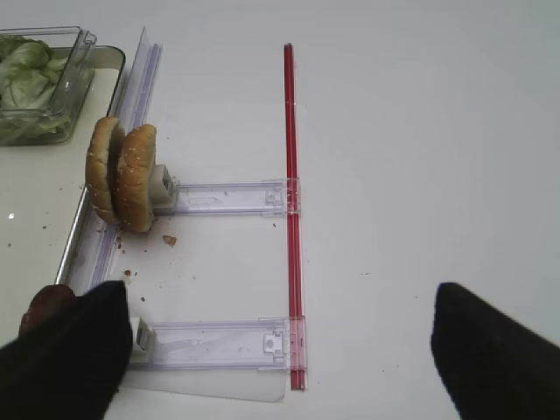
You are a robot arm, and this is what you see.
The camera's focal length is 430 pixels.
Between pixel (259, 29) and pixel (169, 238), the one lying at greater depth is pixel (259, 29).
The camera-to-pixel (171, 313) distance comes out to 34.0 centimetres.
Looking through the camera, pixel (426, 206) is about 39.4 centimetres away.
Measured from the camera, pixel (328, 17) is 56.6 centimetres away.
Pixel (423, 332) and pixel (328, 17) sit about 41.8 centimetres from each other.
